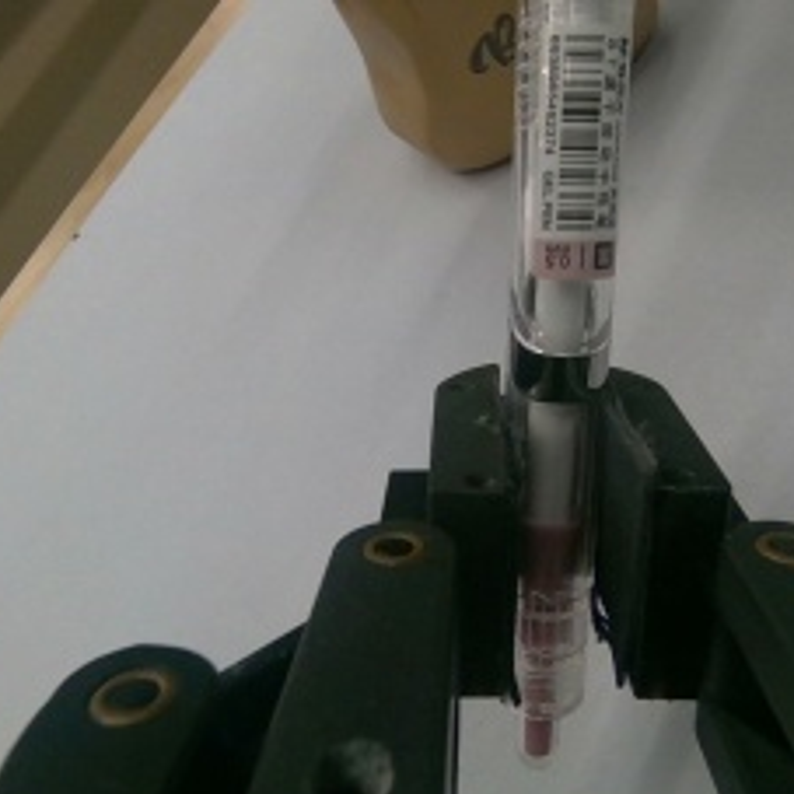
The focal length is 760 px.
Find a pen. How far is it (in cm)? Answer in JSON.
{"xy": [564, 57], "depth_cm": 7.6}
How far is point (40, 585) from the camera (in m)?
0.24
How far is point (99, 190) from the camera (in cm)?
44.3
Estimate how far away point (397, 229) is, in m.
0.23
